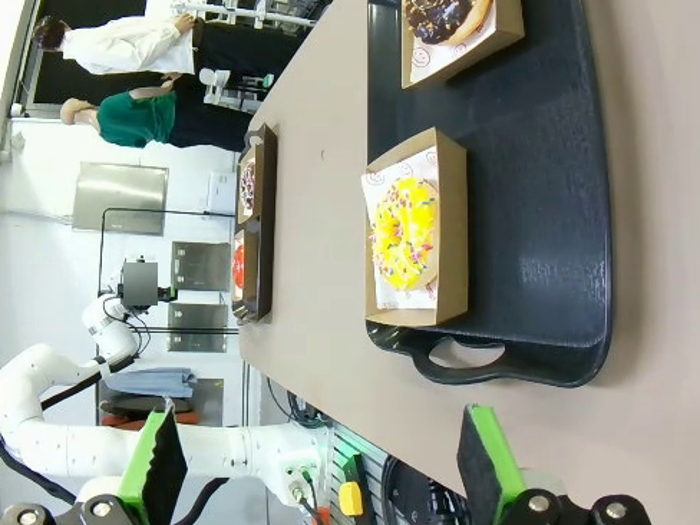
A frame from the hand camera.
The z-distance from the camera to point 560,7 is 11in.
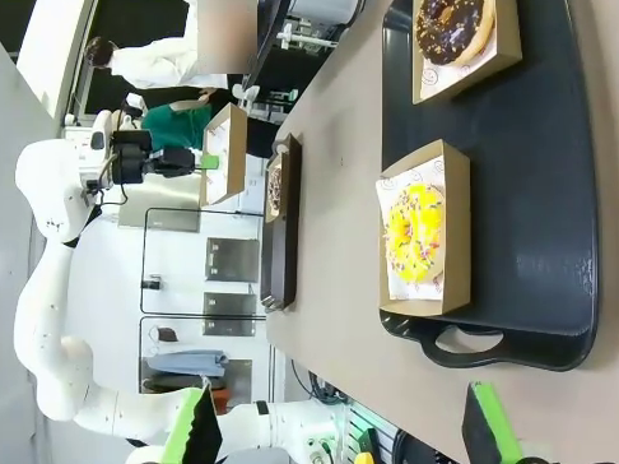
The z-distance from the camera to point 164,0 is 175in.
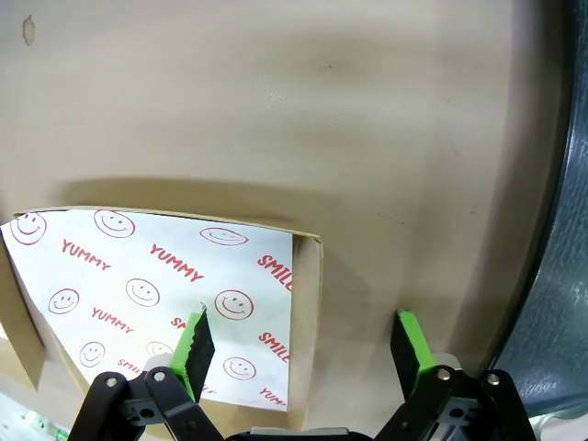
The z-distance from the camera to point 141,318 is 6in.
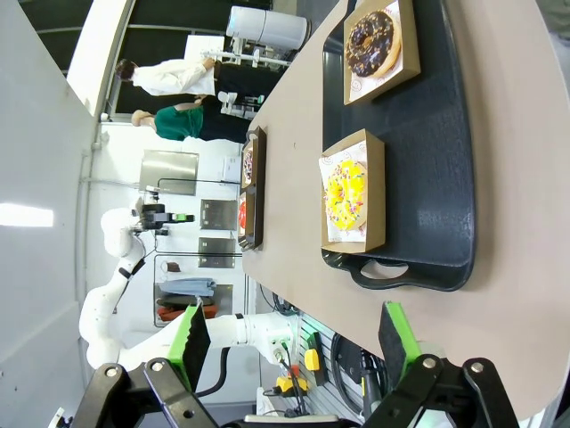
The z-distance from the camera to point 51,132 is 101in.
